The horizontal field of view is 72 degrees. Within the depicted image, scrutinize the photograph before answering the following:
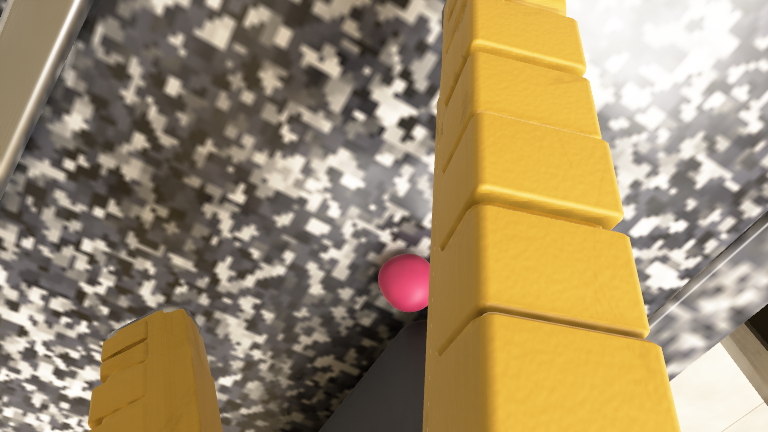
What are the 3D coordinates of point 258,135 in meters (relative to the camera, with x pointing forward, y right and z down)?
(0.149, -0.036, -0.023)

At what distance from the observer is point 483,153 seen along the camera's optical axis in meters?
0.057

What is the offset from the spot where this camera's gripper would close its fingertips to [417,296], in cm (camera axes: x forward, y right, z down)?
(1.6, 0.6, 1.1)

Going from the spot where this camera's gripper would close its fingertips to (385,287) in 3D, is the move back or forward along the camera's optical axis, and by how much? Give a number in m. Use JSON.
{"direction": "forward", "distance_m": 0.020}

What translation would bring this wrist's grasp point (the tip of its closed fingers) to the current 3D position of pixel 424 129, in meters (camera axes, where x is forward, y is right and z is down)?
(0.007, 0.007, -0.037)

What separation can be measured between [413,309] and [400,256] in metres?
0.017

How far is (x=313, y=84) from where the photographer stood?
142mm

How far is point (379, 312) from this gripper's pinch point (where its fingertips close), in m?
0.047

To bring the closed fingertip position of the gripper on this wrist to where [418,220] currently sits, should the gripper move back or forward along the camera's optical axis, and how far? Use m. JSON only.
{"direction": "forward", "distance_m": 0.023}

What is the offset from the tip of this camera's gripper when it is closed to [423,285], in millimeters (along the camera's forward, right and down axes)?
(17, 8, 8)

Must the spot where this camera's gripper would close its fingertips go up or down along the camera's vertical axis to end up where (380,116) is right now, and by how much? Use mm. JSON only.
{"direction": "up", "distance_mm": 41}

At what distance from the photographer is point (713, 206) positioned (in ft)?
0.524

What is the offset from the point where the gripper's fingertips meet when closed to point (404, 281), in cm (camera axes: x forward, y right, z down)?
(1.7, 0.2, 0.7)

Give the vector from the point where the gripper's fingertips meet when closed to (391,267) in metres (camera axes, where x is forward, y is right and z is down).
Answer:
(0.021, -0.002, 0.003)

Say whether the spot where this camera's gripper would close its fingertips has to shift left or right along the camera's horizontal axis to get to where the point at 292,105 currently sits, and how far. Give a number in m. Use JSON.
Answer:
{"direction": "left", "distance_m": 0.029}

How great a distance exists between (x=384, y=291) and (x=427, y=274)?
0.047 feet

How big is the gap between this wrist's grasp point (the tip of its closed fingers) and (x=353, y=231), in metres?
0.030

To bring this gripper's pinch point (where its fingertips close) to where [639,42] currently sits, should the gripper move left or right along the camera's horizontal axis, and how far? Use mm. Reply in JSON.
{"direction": "right", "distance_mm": 61}

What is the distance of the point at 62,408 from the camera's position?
8.27 inches

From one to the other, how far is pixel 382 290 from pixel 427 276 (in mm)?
15
